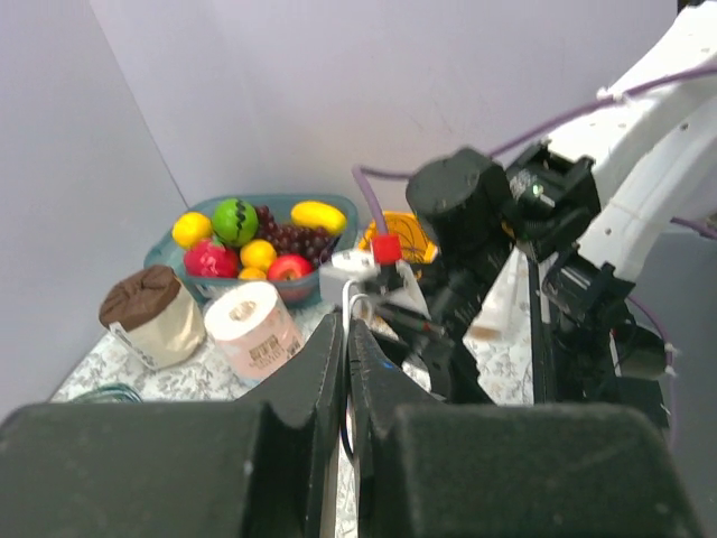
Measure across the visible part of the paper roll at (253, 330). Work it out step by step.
Real span ≈ 10.0 cm
Edge pixels: (222, 351), (286, 308)
Span in the image = √((286 − 222)² + (351 − 308)²) = 77 px
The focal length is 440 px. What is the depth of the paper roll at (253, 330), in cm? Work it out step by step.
Depth = focal length × real span / span in the image = 440 × 10.0 / 77 = 57.1 cm
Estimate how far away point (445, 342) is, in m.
0.30
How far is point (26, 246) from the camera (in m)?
0.67
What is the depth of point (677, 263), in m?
0.66
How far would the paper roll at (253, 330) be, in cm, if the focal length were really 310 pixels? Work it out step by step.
Depth = focal length × real span / span in the image = 310 × 10.0 / 77 = 40.3 cm
